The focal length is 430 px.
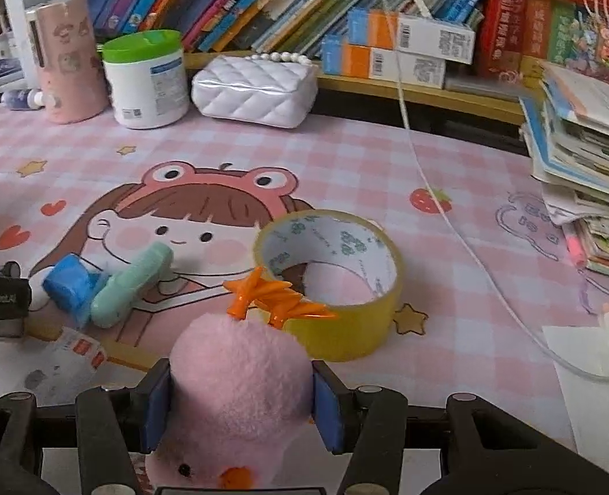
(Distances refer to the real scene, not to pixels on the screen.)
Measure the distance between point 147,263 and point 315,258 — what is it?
0.113 m

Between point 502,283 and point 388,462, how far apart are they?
0.870 ft

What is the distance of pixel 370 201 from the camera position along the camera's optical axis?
1.194ft

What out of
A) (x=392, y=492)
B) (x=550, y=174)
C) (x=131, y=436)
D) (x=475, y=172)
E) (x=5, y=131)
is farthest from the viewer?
(x=5, y=131)

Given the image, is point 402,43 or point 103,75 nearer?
point 402,43

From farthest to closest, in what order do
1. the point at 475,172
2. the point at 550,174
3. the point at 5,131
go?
the point at 5,131 > the point at 475,172 > the point at 550,174

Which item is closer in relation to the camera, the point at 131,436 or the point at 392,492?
the point at 392,492

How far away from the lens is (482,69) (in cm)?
48.2

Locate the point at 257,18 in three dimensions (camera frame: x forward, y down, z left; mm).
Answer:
(525, -311, 54)

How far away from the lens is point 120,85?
0.417m

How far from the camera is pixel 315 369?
0.130m

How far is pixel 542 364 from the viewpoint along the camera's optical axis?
24.2 centimetres

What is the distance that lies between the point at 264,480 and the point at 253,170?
1.025ft

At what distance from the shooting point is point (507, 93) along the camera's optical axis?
1.554 ft

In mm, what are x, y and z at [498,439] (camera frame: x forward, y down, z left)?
(77, 39, -42)

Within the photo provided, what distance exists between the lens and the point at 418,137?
0.462 metres

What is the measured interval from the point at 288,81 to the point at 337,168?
0.354 feet

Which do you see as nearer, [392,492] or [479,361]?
[392,492]

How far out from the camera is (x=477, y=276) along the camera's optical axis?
30.0 centimetres

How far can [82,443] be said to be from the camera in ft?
0.210

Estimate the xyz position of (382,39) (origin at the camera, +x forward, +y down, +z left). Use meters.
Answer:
(0.451, -0.237, -0.096)

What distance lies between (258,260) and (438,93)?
352 mm

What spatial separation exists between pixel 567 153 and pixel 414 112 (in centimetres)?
23.4
